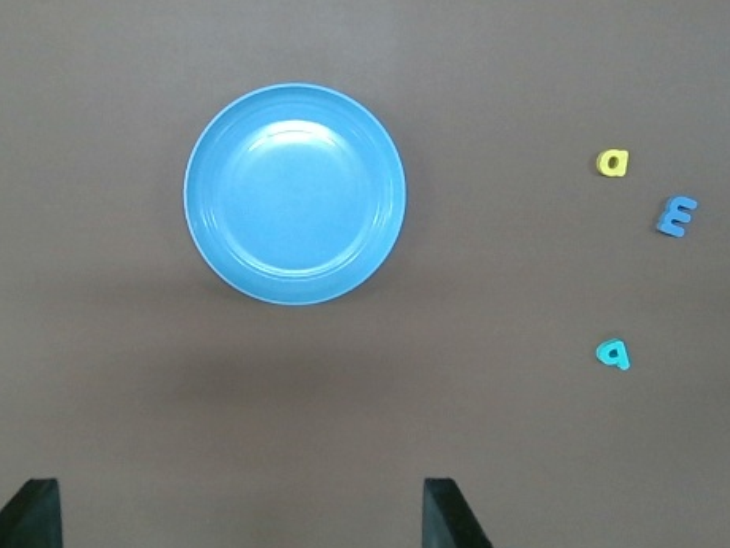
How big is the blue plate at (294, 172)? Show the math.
Actual span ~ 19.7 cm
Edges: (216, 272), (372, 116)
Span in the image = sqrt((372 - 216)**2 + (272 - 116)**2) = 221 px
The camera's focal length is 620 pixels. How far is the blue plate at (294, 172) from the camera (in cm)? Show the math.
Depth = focal length * actual span / span in the image = 620 * 19.7 / 221 = 55.3 cm
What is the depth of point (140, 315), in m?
0.593
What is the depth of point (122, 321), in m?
0.593
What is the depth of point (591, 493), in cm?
62.9
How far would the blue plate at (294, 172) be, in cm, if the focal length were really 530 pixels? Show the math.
Depth = focal length * actual span / span in the image = 530 * 19.7 / 221 = 47.2 cm
